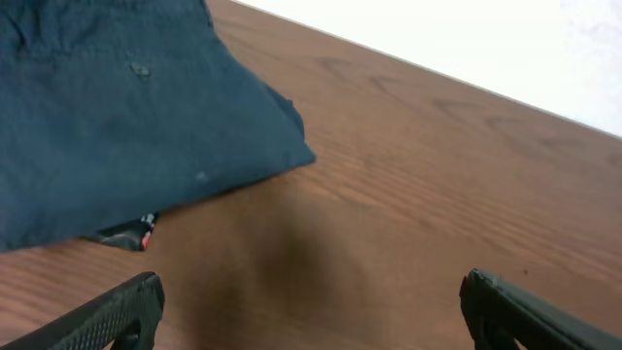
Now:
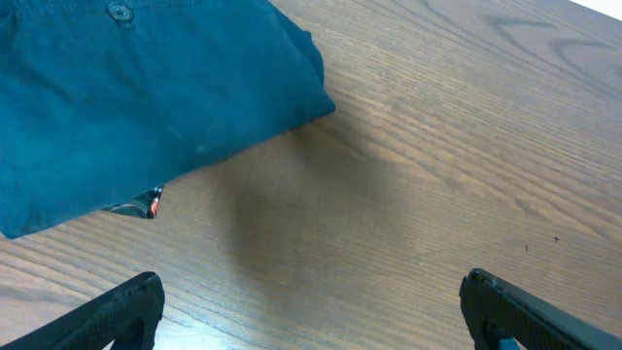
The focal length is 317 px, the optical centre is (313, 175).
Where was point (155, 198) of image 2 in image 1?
[148, 233]
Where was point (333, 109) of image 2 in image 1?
[314, 159]
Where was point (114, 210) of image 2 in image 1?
[104, 241]
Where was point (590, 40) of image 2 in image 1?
[513, 118]
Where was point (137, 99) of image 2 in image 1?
[150, 131]
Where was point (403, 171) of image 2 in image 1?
[380, 213]
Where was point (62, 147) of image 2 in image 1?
[80, 160]
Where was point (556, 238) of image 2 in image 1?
[525, 272]
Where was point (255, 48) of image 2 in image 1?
[248, 106]
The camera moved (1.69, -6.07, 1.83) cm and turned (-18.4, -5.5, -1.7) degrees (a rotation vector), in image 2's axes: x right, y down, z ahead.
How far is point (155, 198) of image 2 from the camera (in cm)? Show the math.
In image 1: (148, 233)
Lens distortion: small
With the camera's turn undone = (148, 233) rotated by (18.4, 5.5, 1.7) degrees = (186, 126)
Shift in y = 126 - 198 = -72 px
Pixels from centre = 126 - 175 = -49 px
Depth = (focal length * move down - pixels from centre * move ahead) / shift = (317 * (-6.07) - (-49) * 1.83) / (-72) = (-1924.19 - (-89.67)) / (-72) = -1834.52 / (-72) = 25.5 cm
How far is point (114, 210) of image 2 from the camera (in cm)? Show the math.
In image 1: (104, 241)
Lens distortion: small
With the camera's turn undone = (104, 241) rotated by (18.4, 5.5, 1.7) degrees = (147, 132)
Shift in y = 132 - 210 = -78 px
Pixels from centre = 132 - 175 = -43 px
Depth = (focal length * move down - pixels from centre * move ahead) / shift = (317 * (-6.07) - (-43) * 1.83) / (-78) = (-1924.19 - (-78.69)) / (-78) = -1845.5 / (-78) = 23.7 cm
